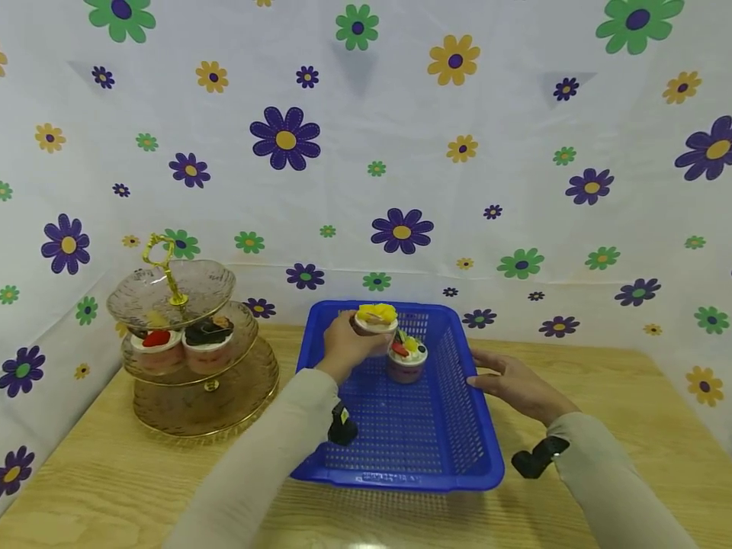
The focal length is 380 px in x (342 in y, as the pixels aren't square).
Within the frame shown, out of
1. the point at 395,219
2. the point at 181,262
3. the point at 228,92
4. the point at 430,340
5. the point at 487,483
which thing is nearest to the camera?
the point at 487,483

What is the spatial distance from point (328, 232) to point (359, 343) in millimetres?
217

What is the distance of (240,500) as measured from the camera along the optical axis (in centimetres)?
31.4

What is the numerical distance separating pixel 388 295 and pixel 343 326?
0.599ft

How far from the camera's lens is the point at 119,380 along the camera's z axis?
0.633 metres

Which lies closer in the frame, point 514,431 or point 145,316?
point 145,316

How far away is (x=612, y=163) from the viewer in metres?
0.531

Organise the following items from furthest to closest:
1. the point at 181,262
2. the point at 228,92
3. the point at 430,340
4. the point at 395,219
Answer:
the point at 430,340 > the point at 395,219 > the point at 181,262 > the point at 228,92

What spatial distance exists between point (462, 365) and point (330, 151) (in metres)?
0.404

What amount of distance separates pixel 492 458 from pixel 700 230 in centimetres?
50.0

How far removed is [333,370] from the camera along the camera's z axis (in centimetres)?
46.1

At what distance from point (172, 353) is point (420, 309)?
423mm

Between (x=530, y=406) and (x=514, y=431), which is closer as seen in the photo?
(x=530, y=406)

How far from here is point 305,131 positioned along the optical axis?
0.509m

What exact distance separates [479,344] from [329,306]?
1.063ft

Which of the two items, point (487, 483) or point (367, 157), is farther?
point (367, 157)

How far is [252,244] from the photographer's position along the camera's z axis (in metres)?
0.642

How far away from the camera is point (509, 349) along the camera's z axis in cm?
77.8

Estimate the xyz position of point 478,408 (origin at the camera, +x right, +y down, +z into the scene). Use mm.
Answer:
(151, 200, 513)

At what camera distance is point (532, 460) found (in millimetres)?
444

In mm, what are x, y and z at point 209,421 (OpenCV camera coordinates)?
(-250, 260, 586)

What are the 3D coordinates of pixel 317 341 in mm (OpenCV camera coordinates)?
(-81, 123, 613)

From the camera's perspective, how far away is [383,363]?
0.695m
